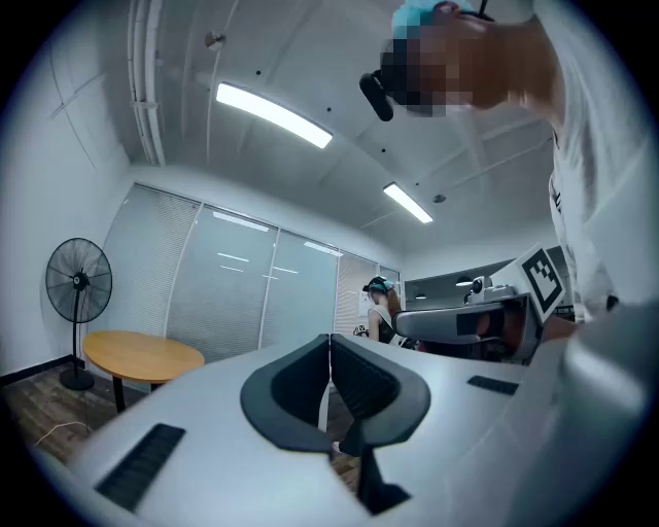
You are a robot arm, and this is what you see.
camera range to the surface at [229, 314] - 1.56 m
camera range to the surface at [435, 161] - 2.10 m
camera range to the surface at [292, 255] - 2.18 m
camera range to the surface at [431, 300] - 4.61 m
camera range to the surface at [216, 319] - 1.47 m
camera range to the surface at [370, 169] - 2.38 m
